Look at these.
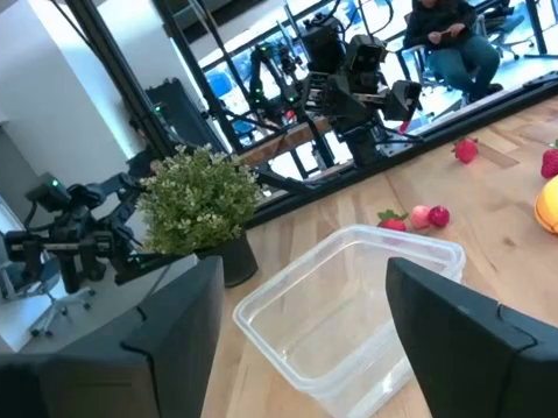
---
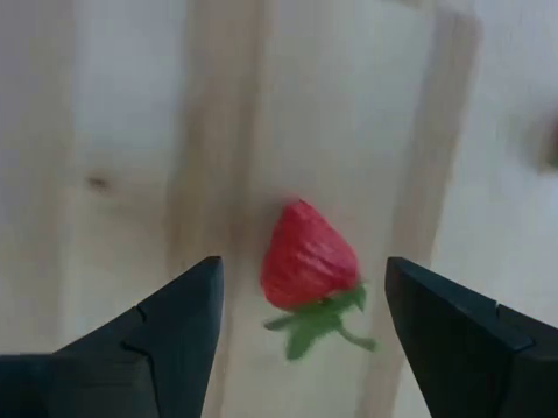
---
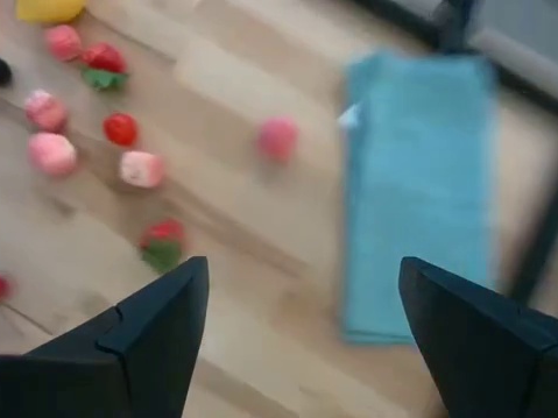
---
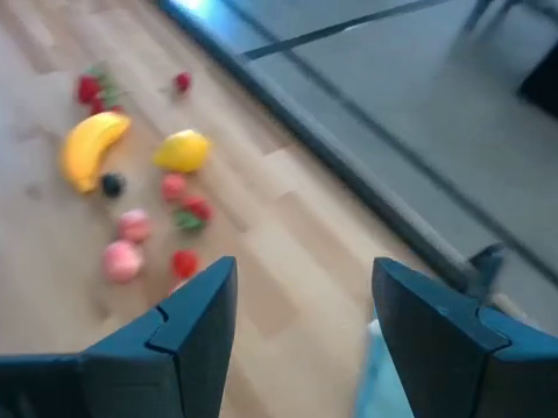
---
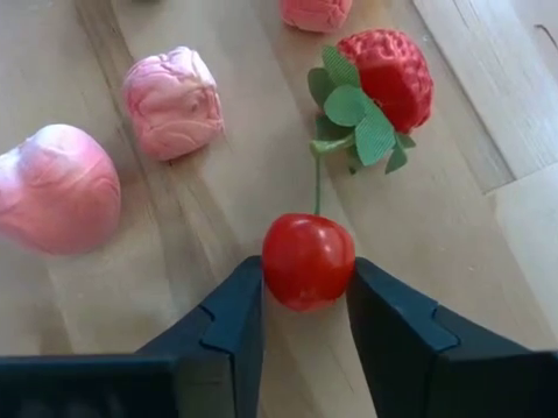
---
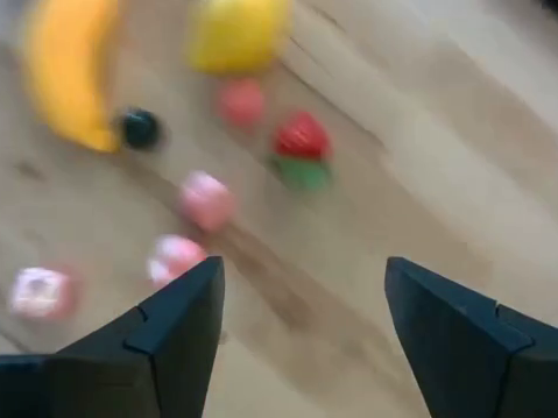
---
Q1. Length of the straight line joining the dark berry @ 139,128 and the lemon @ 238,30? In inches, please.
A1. Around 2.9in, point to point.

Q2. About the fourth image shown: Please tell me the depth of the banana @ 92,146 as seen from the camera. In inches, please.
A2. It's 14.9in away.

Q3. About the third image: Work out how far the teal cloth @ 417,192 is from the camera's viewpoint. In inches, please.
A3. Maybe 11.9in.

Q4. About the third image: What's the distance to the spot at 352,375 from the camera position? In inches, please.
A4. Close to 11.3in.

